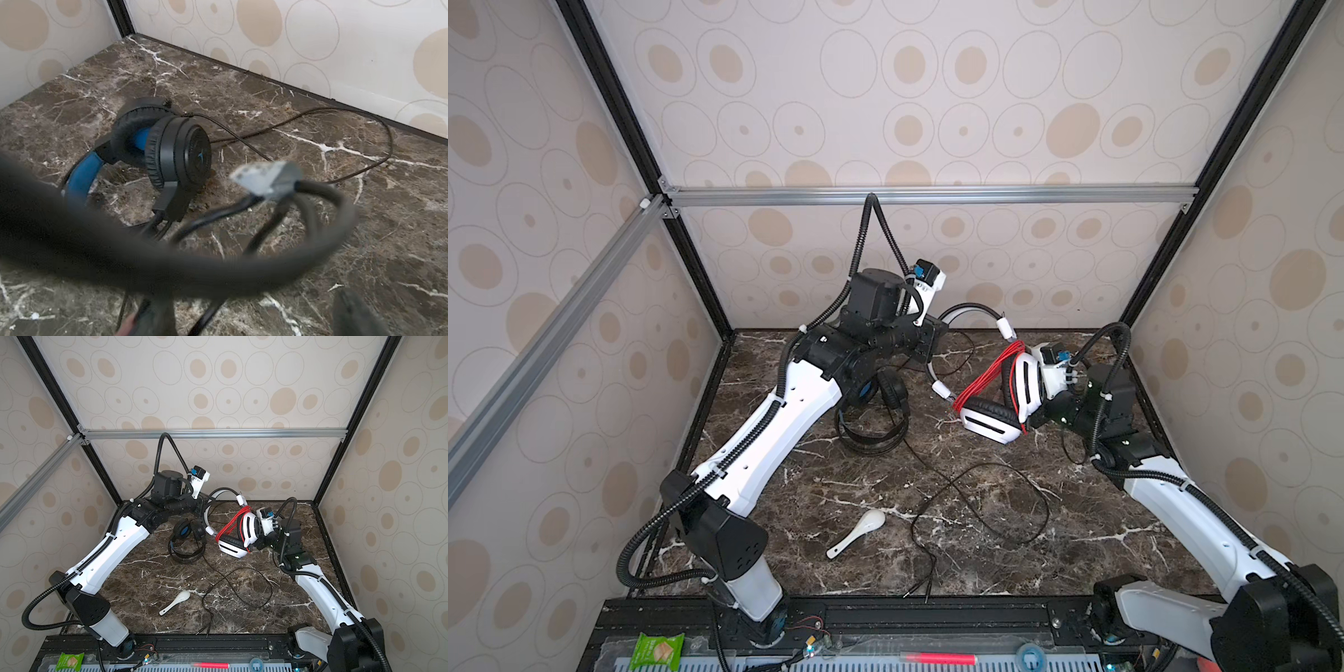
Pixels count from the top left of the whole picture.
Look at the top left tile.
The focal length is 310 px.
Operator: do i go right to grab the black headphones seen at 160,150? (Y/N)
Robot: N.
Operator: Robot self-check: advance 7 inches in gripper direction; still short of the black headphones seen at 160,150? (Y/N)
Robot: Y.
